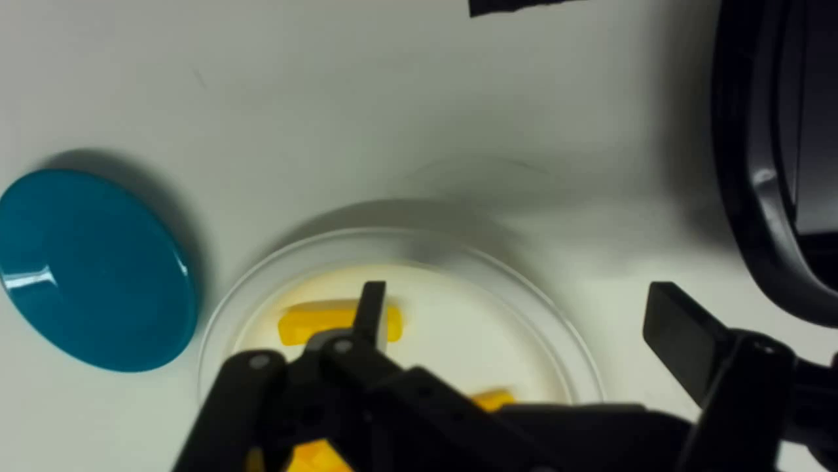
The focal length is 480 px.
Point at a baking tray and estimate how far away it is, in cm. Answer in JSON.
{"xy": [746, 151], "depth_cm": 13.6}
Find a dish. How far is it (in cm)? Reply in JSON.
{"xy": [98, 268], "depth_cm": 21.5}
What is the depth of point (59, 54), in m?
0.189
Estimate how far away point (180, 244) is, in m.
0.209
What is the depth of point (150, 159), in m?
0.198
